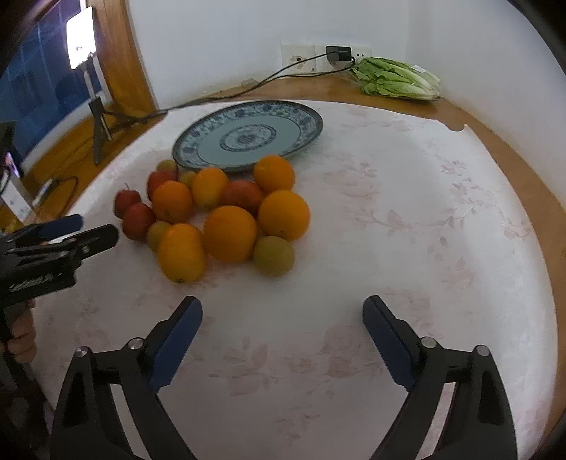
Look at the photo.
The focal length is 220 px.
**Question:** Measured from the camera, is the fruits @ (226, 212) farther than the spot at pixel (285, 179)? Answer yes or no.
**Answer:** no

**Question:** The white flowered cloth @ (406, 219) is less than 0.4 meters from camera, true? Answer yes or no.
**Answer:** yes

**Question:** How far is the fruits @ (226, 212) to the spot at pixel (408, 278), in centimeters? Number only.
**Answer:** 12.2

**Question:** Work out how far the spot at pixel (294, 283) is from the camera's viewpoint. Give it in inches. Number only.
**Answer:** 5.2

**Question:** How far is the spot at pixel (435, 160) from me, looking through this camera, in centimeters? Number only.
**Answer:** 19.3

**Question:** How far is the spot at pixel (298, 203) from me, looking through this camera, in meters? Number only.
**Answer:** 0.133

